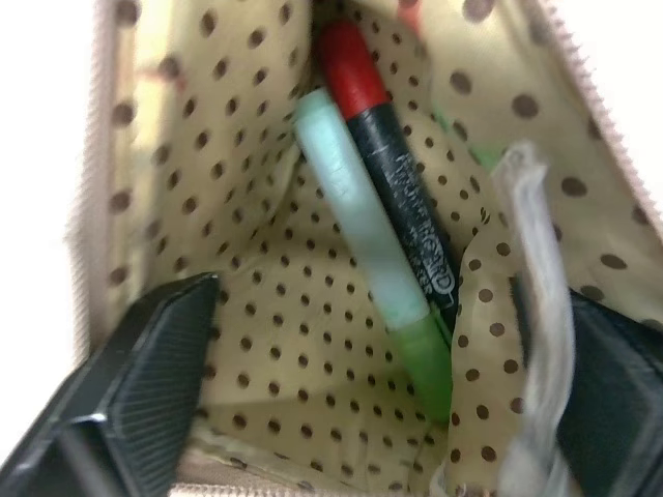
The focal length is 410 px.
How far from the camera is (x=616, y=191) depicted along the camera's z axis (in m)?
0.065

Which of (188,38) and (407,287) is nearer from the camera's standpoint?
(188,38)

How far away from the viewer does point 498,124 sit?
0.253 feet

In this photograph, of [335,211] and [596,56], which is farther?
[335,211]

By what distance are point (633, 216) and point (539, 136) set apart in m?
0.020

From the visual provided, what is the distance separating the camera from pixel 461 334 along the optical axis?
4.72 inches

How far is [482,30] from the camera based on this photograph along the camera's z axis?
7.1 centimetres

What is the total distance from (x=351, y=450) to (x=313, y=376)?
25 mm

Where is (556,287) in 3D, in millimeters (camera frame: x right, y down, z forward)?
(41, 7, 73)

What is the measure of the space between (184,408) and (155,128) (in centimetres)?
5.2

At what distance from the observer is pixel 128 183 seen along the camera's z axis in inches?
2.73

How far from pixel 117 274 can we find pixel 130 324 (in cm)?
1.0

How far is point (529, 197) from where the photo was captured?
0.073 metres

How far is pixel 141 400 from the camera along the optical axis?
6.2 cm

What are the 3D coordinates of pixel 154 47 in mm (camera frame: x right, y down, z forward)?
(-29, -34, 69)

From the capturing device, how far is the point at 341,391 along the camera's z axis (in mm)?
136

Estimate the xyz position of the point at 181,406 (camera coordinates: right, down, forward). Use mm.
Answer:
(-27, 30, 76)

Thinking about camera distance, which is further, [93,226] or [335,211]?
[335,211]

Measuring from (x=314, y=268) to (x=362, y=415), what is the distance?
52 mm

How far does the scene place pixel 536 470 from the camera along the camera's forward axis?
0.076 metres

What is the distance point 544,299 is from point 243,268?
9.6cm
